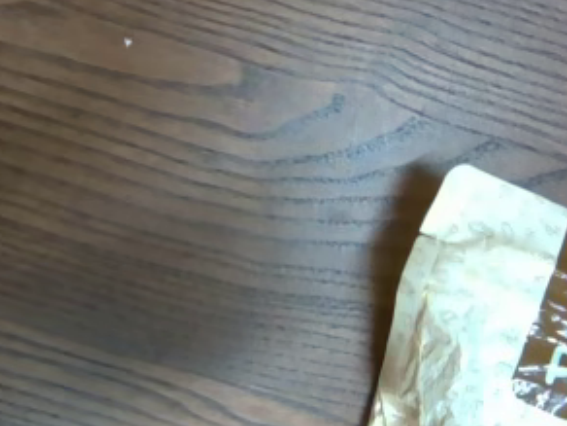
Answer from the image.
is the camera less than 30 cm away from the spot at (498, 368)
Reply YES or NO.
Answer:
YES
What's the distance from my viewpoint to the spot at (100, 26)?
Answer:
23.3 cm
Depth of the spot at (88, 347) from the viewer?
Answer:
24.4 cm
